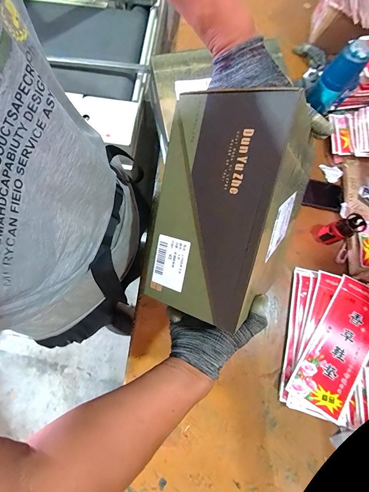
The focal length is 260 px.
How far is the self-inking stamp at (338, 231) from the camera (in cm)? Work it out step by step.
Edges: (317, 240), (364, 219)
Physical span: about 12.2 cm
Span in the image = sqrt((364 - 317)^2 + (240 - 219)^2) = 51 px
Depth = focal length * physical span / span in the image = 260 * 12.2 / 51 = 62.2 cm
